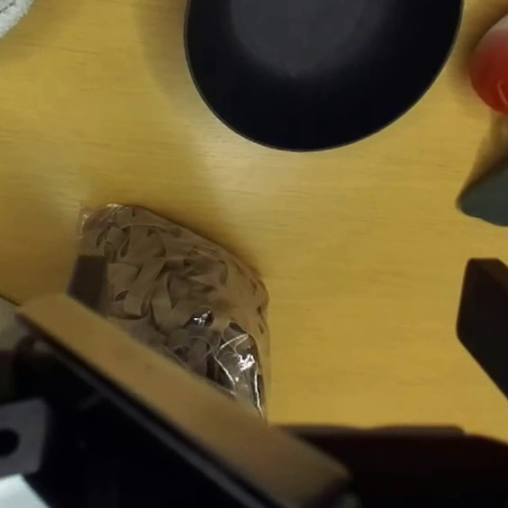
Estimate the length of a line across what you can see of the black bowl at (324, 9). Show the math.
Actual span ≈ 16.8 cm
Edge pixels: (187, 12), (460, 12)
Apparent span = 460 - 187 = 273 px
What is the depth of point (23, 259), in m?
0.56
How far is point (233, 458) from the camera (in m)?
0.08
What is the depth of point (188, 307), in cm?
44.6
